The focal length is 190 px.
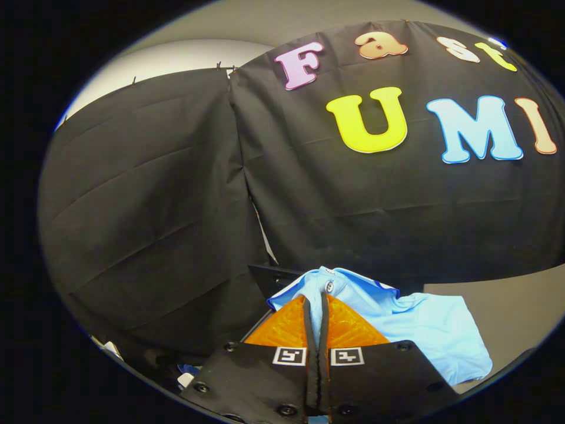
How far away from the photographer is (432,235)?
64.0 cm

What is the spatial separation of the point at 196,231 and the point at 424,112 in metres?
1.134

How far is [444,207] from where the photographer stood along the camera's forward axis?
0.575m

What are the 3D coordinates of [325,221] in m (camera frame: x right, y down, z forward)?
(0.205, 0.050, 0.902)

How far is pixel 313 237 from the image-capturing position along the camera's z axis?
953mm

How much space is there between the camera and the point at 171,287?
0.735 metres

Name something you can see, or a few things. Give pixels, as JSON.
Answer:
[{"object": "light blue shirt", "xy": [409, 324]}]

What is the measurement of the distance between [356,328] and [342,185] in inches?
31.36

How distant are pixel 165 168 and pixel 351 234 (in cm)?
95.4

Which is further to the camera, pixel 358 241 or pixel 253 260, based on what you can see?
pixel 253 260

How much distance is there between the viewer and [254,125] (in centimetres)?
89.3

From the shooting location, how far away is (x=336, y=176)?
32.06 inches

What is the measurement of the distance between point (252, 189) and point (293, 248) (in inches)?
16.08

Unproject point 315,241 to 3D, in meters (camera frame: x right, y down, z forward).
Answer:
(0.163, 0.169, 0.955)

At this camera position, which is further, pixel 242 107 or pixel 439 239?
pixel 242 107

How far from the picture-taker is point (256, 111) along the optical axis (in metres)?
0.876

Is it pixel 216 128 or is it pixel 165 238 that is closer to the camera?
pixel 165 238

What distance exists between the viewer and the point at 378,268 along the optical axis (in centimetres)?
83.7
